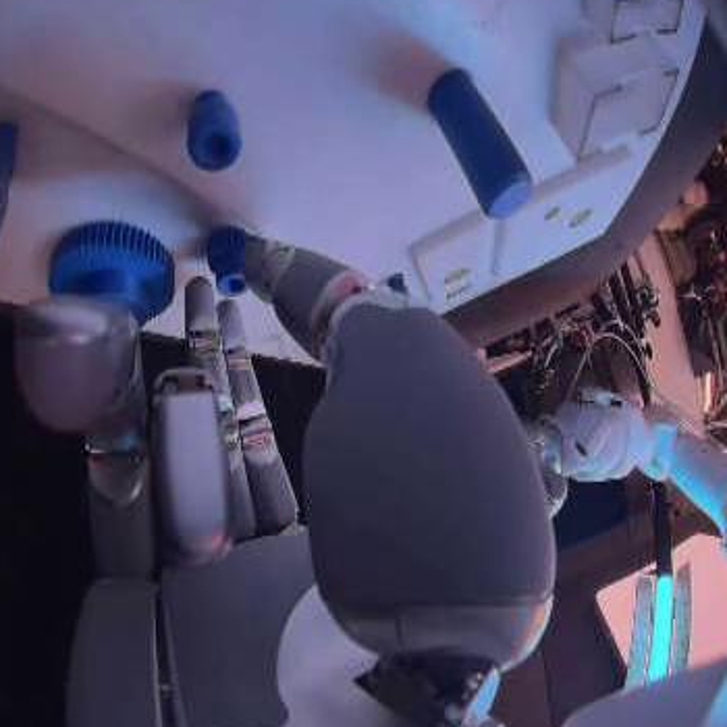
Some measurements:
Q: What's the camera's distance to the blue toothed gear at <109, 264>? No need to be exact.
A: 8cm
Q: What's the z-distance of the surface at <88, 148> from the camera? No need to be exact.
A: 5cm
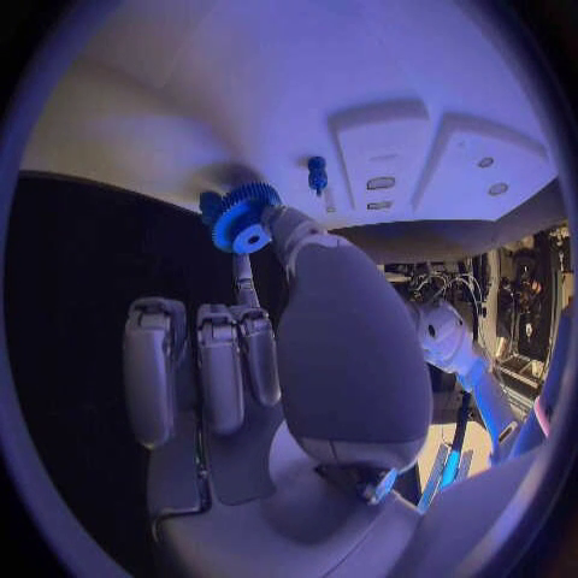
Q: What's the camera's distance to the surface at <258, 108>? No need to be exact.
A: 6cm
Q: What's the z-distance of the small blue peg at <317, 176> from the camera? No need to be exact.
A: 10cm
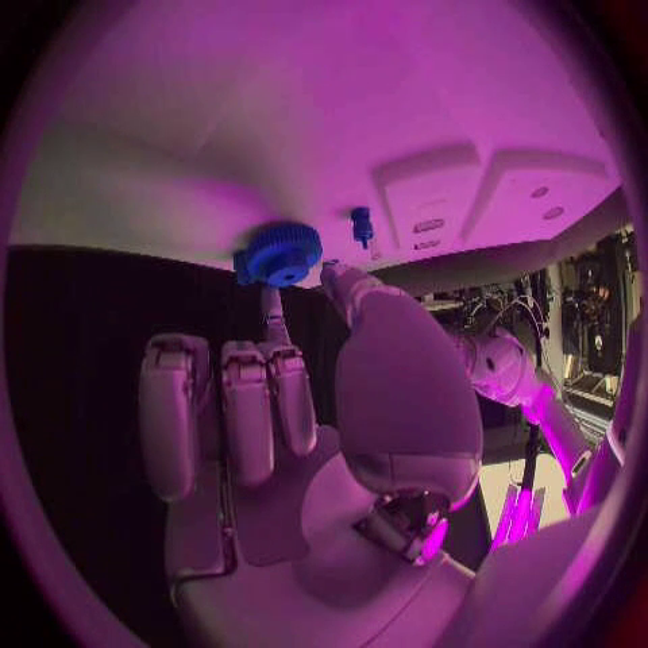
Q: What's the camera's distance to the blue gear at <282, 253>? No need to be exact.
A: 12cm
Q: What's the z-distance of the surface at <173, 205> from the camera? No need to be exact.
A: 7cm
